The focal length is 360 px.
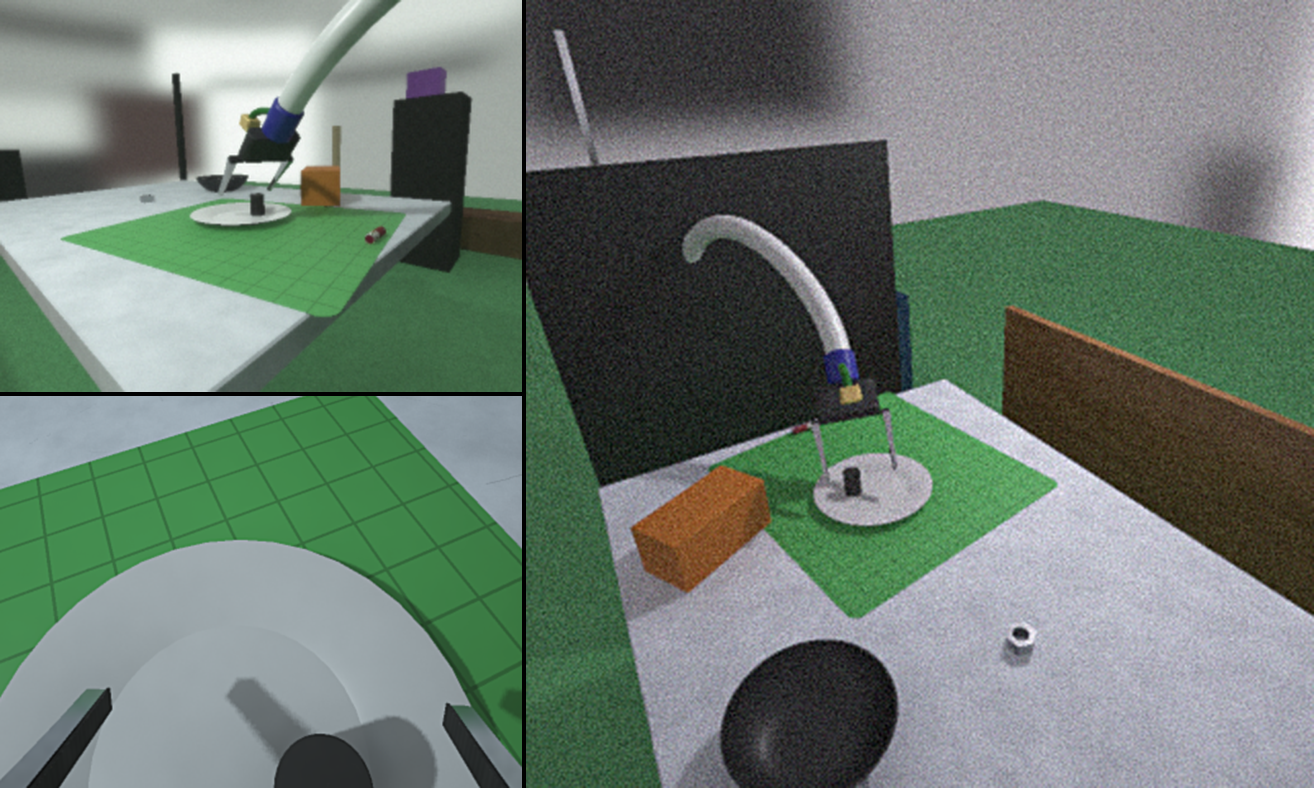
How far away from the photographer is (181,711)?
161mm

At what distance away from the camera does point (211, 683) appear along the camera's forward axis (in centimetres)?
16.5

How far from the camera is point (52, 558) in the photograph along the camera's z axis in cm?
20.1

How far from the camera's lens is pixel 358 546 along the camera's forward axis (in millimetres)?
195

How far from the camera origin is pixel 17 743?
0.15 metres

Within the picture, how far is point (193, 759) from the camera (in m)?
0.15

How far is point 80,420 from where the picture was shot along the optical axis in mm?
250

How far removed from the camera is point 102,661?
0.544 ft

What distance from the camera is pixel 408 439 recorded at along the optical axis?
0.23 meters
